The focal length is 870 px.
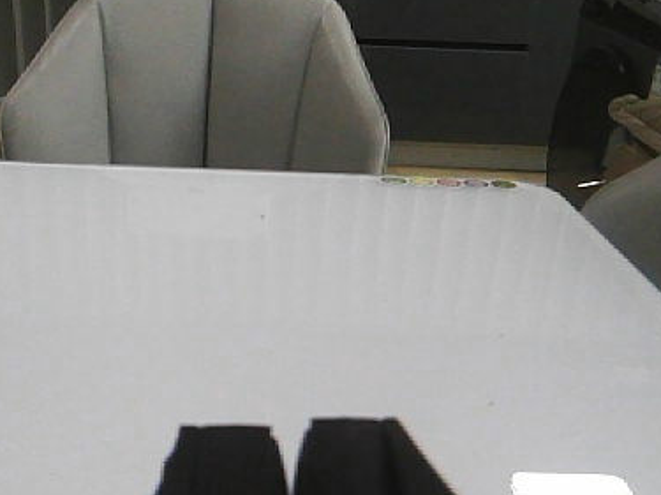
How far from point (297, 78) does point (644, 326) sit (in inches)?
25.04

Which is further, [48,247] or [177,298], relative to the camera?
[48,247]

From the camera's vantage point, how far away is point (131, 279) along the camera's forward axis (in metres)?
0.62

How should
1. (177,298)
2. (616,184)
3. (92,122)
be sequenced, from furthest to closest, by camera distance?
(92,122) → (616,184) → (177,298)

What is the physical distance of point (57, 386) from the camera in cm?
48.5

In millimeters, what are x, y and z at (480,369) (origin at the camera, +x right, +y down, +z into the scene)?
(93, 76, 547)

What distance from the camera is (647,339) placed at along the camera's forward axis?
60.5cm

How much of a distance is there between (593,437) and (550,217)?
0.36 m

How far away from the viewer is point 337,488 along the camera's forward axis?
0.346 feet

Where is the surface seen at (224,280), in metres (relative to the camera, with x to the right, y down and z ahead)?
(-0.078, 0.025, 0.634)

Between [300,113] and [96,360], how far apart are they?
668 mm

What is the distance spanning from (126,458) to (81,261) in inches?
9.92

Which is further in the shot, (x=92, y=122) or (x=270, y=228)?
(x=92, y=122)

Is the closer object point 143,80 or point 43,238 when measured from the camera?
point 43,238

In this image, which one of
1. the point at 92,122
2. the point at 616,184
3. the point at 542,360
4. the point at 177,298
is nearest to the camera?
the point at 542,360

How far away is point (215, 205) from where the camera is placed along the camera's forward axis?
0.78 m

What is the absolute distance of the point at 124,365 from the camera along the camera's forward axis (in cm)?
51.2

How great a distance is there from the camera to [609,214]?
82.0 cm

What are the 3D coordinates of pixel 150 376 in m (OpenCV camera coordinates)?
(-0.106, 0.076, 0.504)

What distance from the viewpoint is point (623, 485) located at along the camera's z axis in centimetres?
45.1

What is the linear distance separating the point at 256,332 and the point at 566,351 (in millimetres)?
202

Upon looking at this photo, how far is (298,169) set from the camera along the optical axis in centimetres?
113.2

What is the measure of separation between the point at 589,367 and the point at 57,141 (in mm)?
758
